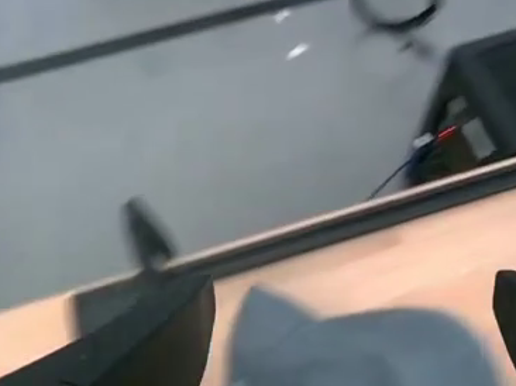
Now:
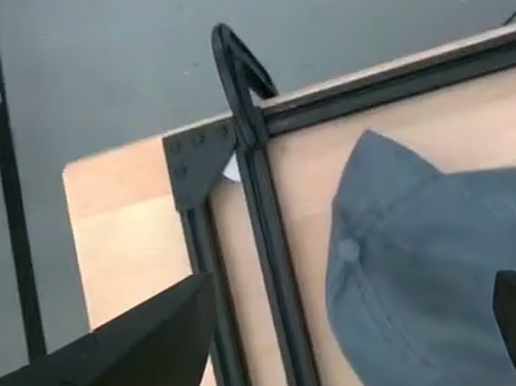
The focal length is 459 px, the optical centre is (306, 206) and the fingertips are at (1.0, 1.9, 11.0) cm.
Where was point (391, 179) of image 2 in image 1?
[271, 327]
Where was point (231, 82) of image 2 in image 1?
[139, 248]
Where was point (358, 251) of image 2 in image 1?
out of view
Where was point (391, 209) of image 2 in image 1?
[274, 350]
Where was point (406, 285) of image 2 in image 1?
out of view
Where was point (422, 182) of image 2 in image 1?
[297, 327]
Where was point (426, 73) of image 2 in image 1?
[298, 240]
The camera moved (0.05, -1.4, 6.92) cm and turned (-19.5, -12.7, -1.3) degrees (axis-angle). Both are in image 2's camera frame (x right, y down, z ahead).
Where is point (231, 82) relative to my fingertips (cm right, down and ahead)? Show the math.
In image 1: (139, 248)
Lens distortion: small, but the shift is too small to rely on once the turn is undone
Depth by eye ≈ 31.7 cm
Right of the camera = (x - centre x) * depth / focal length = (231 - 306) * 31.7 / 459 = -5.2 cm
Down from the camera = (y - centre y) * depth / focal length = (82 - 206) * 31.7 / 459 = -8.6 cm
From the fingertips = (right, down, depth) - fingertips = (-5.2, -8.6, 31.7) - (1.0, 1.9, 11.0) = (-6.2, -10.5, 20.7) cm
Between the fingers? no
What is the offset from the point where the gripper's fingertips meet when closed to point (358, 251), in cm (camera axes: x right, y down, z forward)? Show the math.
In image 1: out of view, so can't triangulate
Depth by eye ≈ 29.0 cm
Right of the camera = (x - centre x) * depth / focal length = (358 - 306) * 29.0 / 459 = 3.3 cm
Down from the camera = (y - centre y) * depth / focal length = (251 - 206) * 29.0 / 459 = 2.8 cm
From the fingertips = (right, down, depth) - fingertips = (3.3, 2.8, 29.0) - (1.0, 1.9, 11.0) = (2.3, 0.9, 18.0) cm
Between the fingers? no
